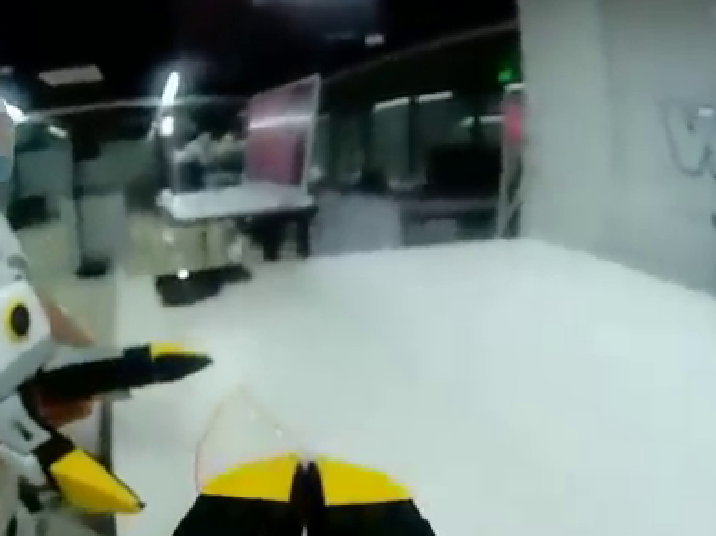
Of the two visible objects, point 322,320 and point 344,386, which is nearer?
point 344,386

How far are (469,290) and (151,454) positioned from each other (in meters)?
0.504

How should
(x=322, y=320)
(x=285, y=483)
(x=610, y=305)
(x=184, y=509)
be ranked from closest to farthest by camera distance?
(x=285, y=483) → (x=184, y=509) → (x=322, y=320) → (x=610, y=305)

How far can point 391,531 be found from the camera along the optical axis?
0.069 m

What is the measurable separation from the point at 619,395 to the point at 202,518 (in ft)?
1.242

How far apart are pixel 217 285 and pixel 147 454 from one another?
361 millimetres

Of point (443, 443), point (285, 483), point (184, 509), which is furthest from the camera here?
point (443, 443)

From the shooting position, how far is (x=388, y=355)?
375mm

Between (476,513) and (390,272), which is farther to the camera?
(390,272)

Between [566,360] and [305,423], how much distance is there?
0.288m

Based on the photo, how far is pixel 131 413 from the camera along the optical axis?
23.8cm

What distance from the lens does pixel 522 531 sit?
0.167 metres

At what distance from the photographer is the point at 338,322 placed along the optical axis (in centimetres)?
44.6

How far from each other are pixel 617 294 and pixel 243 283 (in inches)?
26.81

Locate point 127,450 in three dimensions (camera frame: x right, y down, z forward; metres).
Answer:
(-0.146, 0.121, 0.200)

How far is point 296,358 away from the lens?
35.2cm

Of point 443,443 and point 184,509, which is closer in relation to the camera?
point 184,509

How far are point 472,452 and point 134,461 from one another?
0.223 m

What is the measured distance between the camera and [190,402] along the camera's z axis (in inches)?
10.48

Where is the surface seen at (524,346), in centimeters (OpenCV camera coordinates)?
(19.1, 8.6, 40.8)

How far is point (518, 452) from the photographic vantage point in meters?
0.236

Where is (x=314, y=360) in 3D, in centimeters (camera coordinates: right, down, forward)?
(-3.9, 8.6, 35.2)

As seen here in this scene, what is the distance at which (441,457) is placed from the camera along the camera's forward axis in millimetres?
232
